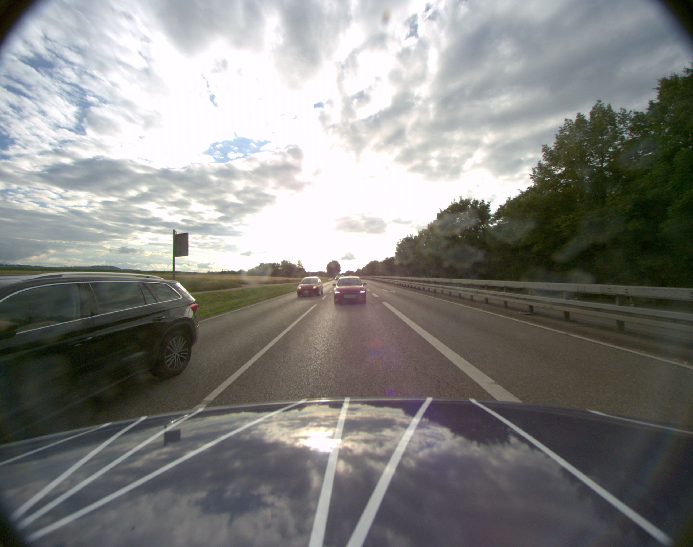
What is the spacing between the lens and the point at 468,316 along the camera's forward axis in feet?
29.6

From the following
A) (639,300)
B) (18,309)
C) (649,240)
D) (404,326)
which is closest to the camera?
(18,309)

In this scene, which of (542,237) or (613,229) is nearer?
(613,229)

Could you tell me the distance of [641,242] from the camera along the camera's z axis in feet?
45.7

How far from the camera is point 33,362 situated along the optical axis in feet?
6.93

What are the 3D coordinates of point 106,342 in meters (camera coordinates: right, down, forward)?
(-2.81, 0.77, 2.83)

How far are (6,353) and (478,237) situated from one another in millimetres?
40285

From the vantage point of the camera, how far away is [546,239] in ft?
66.5

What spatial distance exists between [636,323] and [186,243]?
1394cm

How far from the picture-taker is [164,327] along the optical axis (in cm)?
362

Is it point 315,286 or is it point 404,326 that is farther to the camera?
point 315,286

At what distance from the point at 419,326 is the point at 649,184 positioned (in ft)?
48.0

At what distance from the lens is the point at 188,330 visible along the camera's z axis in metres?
4.20

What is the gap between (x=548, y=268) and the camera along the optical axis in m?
23.3

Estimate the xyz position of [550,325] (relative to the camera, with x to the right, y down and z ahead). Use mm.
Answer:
(5692, 1378, 6830)

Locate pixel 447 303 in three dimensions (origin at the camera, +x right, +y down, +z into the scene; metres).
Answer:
(5.27, 1.42, 12.91)

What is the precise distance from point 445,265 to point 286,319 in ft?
128

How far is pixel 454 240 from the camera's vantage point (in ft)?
125

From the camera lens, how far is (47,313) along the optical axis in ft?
8.61

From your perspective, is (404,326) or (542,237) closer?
(404,326)

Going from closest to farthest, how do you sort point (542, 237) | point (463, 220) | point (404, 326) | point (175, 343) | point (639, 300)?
1. point (175, 343)
2. point (639, 300)
3. point (404, 326)
4. point (542, 237)
5. point (463, 220)

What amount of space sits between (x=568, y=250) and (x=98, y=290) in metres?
26.4

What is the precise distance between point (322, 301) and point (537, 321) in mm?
10704
